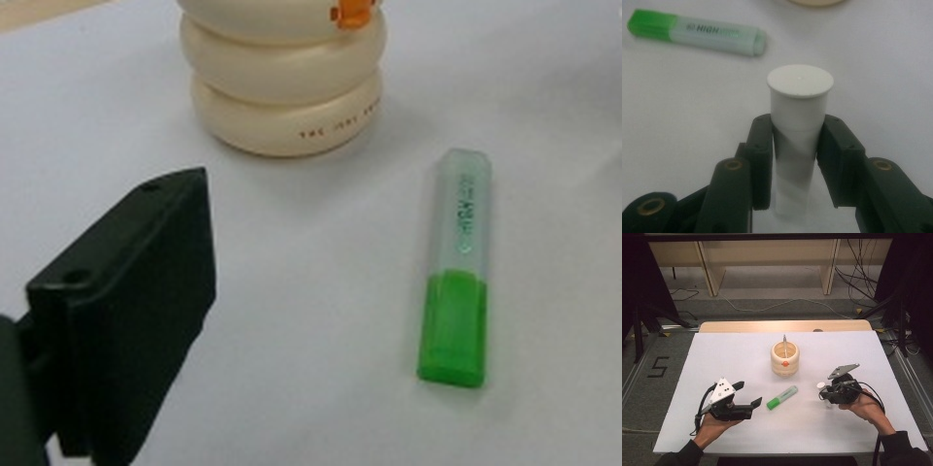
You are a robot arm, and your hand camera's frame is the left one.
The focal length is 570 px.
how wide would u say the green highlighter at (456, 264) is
2.4 centimeters

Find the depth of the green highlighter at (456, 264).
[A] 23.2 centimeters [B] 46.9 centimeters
A

